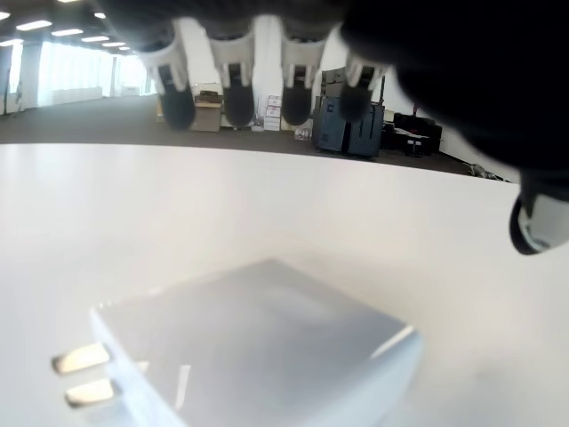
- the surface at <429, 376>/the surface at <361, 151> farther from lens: surface at <361, 151>
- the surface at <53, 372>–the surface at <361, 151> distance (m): 4.299
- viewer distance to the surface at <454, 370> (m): 0.112
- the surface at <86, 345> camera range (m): 0.109
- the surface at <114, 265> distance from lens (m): 0.165
